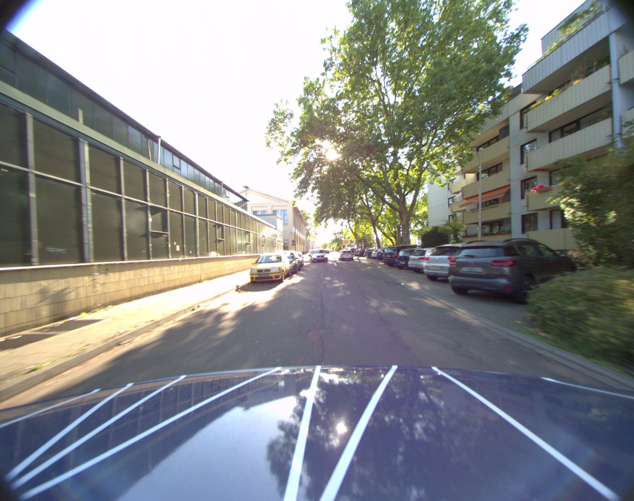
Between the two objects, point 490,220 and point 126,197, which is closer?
point 126,197

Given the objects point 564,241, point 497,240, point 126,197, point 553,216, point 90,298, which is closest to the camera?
point 90,298

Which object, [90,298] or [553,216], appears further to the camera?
[553,216]

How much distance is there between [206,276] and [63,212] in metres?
6.42

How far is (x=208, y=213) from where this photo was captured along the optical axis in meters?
11.8

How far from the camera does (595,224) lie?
8315mm

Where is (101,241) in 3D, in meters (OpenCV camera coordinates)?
(-5.69, -0.24, 6.00)

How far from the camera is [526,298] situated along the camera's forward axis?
5.46 m

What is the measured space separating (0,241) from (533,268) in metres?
11.6

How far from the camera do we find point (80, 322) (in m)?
5.19

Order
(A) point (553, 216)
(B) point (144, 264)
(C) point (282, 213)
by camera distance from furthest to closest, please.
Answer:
(C) point (282, 213) → (A) point (553, 216) → (B) point (144, 264)

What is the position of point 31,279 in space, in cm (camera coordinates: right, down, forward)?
(-565, 58, 450)

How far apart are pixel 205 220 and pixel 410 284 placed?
10.6 meters

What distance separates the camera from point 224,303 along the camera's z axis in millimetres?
7625

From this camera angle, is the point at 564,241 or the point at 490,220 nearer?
the point at 564,241

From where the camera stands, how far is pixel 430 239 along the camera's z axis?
93.2 ft

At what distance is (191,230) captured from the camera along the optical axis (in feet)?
33.7

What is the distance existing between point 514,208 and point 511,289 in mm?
17836

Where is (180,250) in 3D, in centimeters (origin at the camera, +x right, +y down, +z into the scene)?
(-564, 3, 934)

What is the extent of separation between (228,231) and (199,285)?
483 centimetres

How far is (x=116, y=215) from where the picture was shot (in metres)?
6.53

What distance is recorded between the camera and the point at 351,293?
8599 millimetres

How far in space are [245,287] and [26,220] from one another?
23.0 ft
